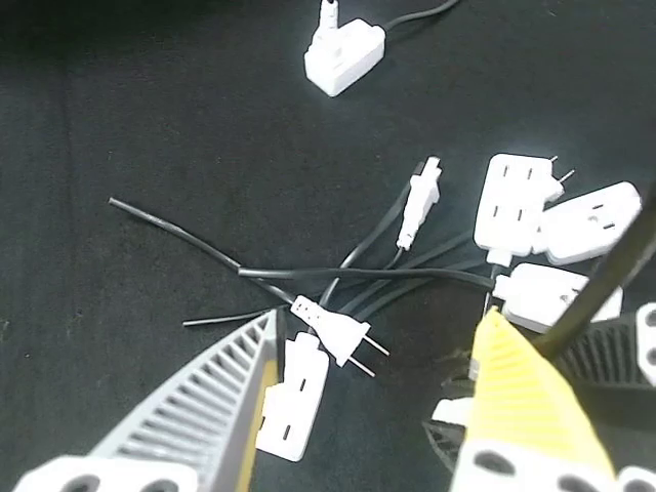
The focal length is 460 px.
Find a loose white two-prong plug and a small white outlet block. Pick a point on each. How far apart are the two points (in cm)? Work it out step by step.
Loose white two-prong plug: at (333, 330), depth ≈ 23.2 cm
Small white outlet block: at (292, 401), depth ≈ 21.5 cm
Offset across the image ≈ 3.5 cm
Depth offset = 23.2 − 21.5 = 1.7 cm
Total distance = √(offset across the image² + depth offset²) = √(3.5² + 1.7²) = 3.9 cm
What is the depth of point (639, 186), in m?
0.27
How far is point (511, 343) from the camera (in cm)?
10.4
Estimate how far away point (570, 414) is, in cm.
8.4
